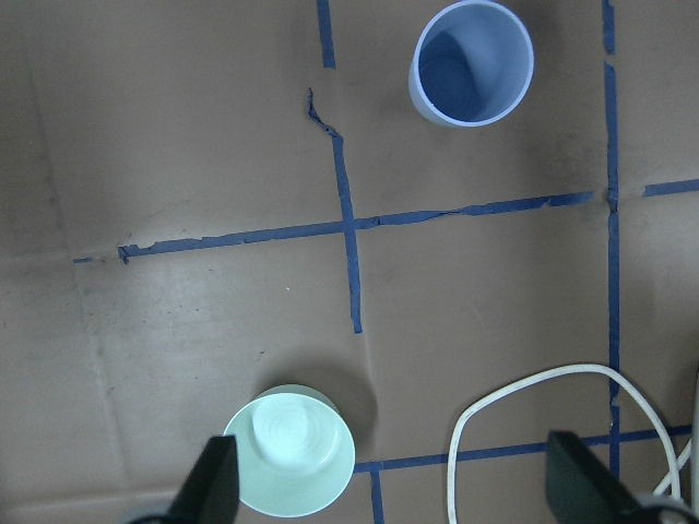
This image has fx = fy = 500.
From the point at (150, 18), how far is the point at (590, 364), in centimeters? ~49.8 centimeters
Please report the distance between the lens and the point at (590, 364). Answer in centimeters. ~48.0 centimeters
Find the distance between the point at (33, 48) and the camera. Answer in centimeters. ~41.8 centimeters
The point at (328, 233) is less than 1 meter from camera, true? yes
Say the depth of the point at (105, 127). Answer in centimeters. ~43.1 centimeters
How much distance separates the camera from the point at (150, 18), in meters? ~0.415 meters
